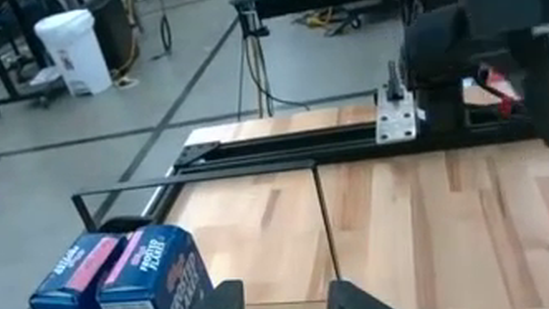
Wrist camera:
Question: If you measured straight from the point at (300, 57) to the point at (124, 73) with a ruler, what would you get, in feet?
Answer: 5.4 ft or so.

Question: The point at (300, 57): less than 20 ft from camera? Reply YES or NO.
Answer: YES

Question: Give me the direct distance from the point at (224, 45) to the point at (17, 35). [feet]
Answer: I get 6.2 ft.

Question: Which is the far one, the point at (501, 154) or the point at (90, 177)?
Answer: I'd go with the point at (90, 177).

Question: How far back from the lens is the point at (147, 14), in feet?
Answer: I'd estimate 19.7 ft.

